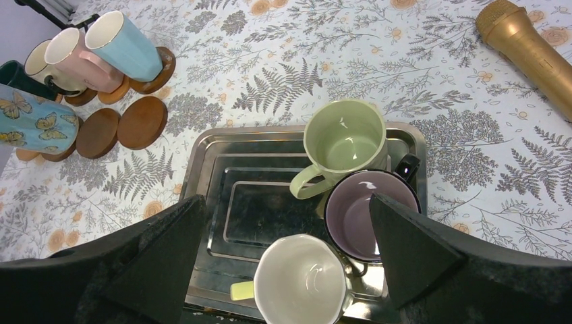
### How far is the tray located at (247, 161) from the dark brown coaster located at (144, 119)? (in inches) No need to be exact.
around 10 inches

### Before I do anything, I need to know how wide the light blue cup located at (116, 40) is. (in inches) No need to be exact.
around 3 inches

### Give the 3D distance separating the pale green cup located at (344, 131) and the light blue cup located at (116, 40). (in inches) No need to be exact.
around 16 inches

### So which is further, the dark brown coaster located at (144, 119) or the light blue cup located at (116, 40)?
the dark brown coaster

